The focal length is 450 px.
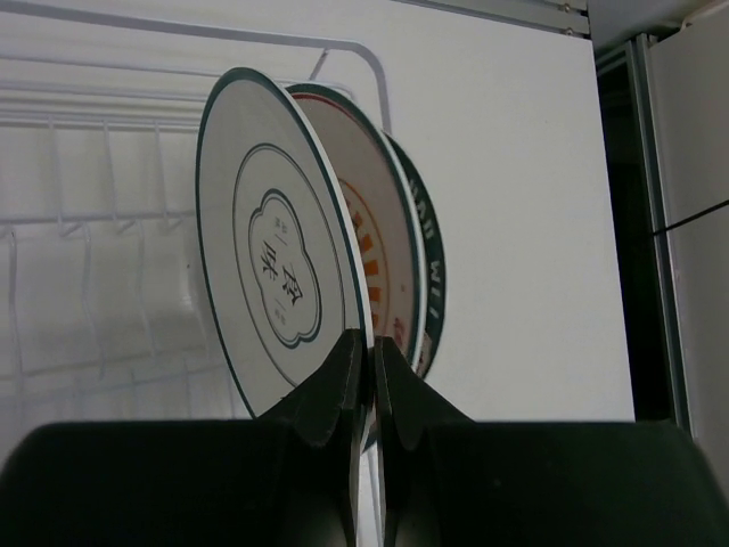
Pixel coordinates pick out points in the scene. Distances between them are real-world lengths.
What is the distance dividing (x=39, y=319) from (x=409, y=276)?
0.821 feet

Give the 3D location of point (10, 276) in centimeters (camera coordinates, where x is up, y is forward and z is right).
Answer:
(0.2, 27.6, -22.6)

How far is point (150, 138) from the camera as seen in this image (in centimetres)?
31.6

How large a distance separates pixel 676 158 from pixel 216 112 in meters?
0.71

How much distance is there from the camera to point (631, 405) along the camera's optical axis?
20.83 inches

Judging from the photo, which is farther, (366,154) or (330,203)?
(366,154)

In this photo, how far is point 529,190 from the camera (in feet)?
1.55

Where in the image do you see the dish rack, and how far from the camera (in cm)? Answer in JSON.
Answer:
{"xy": [115, 127], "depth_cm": 30.6}

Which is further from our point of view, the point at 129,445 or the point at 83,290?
the point at 83,290

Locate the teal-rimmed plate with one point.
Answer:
[432,262]

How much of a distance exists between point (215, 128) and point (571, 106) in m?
0.45

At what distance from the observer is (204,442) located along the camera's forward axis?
3.3 centimetres

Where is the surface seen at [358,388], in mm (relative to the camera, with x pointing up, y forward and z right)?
(-26, 108, -4)

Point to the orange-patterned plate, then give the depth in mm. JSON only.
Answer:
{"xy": [370, 228], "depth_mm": 197}

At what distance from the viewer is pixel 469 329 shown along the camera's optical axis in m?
0.43

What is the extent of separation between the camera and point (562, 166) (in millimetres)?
498

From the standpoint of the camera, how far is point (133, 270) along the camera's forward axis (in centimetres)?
30.7

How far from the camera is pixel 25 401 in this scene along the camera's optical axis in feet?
0.91

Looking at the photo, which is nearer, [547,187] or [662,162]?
[547,187]

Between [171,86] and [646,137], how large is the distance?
2.210 feet
